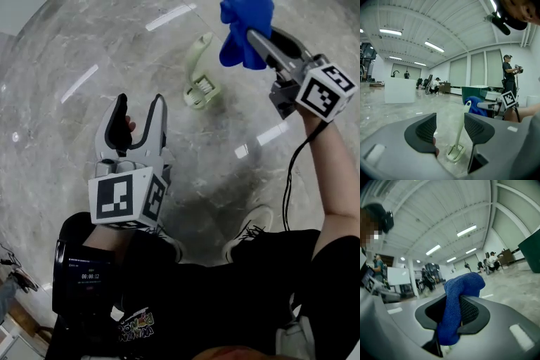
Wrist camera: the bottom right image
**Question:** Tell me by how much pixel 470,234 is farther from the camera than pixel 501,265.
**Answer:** It's 74 cm deeper.

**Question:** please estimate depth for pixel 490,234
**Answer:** I'd estimate 264 cm.

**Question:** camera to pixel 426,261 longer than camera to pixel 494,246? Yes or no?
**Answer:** yes

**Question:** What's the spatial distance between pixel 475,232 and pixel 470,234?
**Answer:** Around 40 cm, point to point.

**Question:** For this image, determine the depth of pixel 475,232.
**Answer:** The depth is 282 cm.

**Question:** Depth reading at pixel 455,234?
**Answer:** The camera is 283 cm from pixel 455,234.

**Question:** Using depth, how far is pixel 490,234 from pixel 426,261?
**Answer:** About 557 cm, straight-line.

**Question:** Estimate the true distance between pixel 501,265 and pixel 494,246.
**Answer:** About 159 cm apart.

